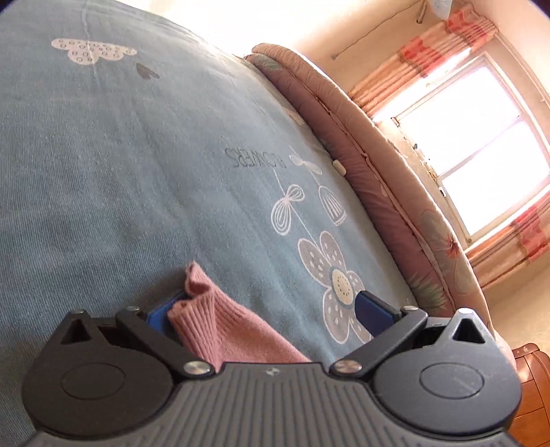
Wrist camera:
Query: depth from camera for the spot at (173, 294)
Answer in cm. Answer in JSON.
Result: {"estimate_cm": 12.5}
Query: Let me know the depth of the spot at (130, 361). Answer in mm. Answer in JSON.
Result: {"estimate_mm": 57}
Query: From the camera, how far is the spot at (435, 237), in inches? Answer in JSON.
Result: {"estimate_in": 26.2}
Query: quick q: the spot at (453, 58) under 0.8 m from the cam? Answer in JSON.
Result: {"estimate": false}
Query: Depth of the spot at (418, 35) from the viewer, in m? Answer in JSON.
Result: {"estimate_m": 1.591}
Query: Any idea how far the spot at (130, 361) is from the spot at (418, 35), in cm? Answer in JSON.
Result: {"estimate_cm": 284.9}
